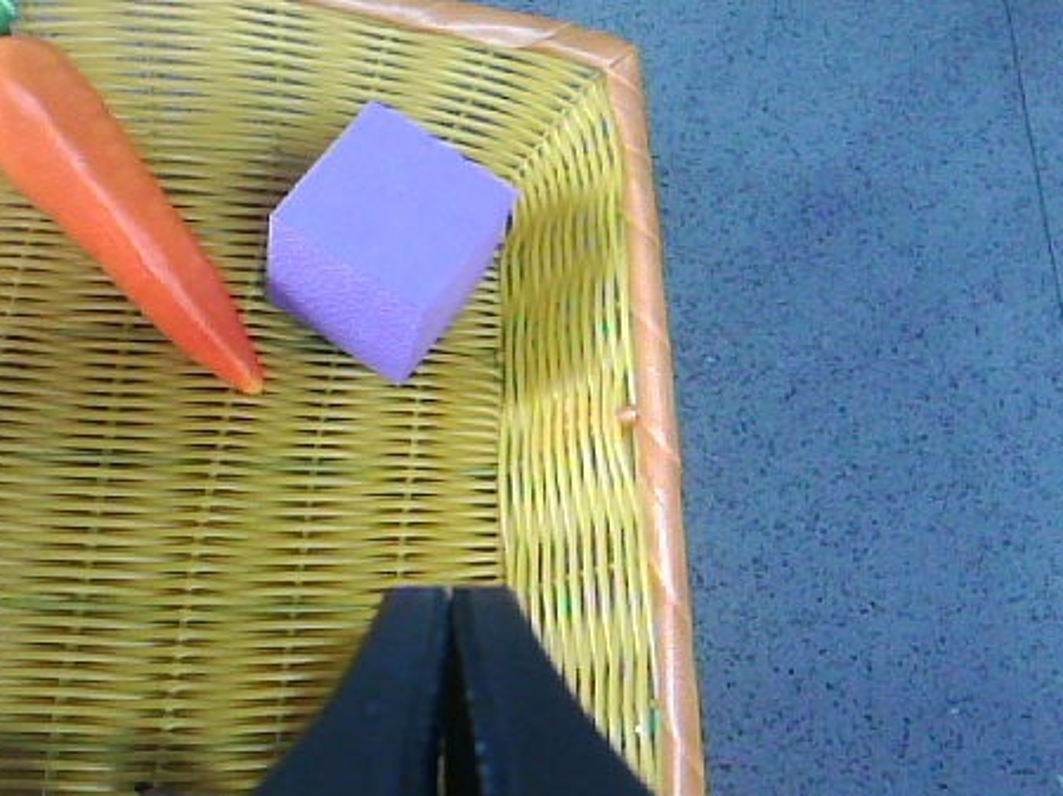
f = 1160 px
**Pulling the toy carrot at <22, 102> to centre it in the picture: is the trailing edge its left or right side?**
left

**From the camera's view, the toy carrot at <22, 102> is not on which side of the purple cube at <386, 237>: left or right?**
right

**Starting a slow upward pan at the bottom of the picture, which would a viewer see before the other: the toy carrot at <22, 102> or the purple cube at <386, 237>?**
the purple cube

